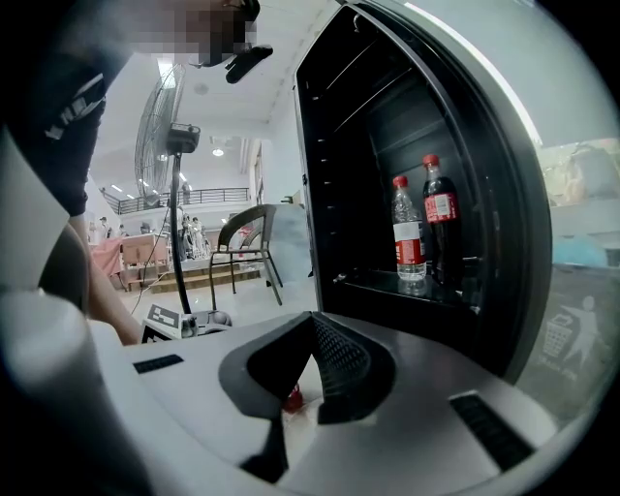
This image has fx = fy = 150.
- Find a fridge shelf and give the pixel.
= (408, 290)
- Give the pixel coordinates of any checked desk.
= not in frame
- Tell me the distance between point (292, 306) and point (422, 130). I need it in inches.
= 42.0
